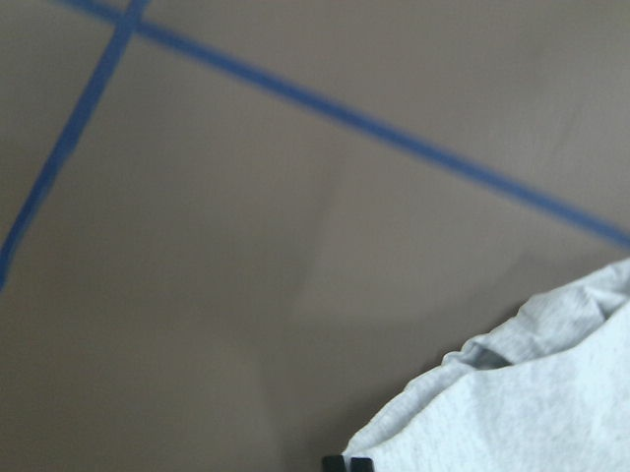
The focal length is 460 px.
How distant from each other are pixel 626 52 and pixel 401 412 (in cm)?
26.6

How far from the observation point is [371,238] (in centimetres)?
25.3

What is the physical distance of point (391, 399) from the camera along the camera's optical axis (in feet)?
0.778

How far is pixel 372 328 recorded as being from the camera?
0.801 feet

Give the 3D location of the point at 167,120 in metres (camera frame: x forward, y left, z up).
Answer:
(0.251, 0.081, 0.065)

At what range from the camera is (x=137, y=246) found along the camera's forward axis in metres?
0.239

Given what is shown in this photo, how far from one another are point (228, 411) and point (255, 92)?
0.563ft

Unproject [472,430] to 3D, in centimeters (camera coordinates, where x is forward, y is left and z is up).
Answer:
(22.7, -7.8, -9.5)

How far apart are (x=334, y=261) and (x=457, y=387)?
89 millimetres

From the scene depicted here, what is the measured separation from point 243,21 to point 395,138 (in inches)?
4.37

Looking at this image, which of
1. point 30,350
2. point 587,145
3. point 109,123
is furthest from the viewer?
point 587,145

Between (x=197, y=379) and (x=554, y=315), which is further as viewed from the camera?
(x=554, y=315)

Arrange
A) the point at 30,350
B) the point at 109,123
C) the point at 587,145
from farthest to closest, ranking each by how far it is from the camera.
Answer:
the point at 587,145
the point at 109,123
the point at 30,350

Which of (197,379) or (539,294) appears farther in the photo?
(539,294)

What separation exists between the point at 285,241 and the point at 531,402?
6.00 inches

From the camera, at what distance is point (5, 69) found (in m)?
0.246

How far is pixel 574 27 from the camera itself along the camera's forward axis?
28.9cm

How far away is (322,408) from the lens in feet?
0.769

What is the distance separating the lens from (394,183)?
259 mm

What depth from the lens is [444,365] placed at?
9.37 inches

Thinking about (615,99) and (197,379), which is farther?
(615,99)

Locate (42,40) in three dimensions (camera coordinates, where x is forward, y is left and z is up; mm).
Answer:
(251, 150, 109)

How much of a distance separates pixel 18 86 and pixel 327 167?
0.172 m
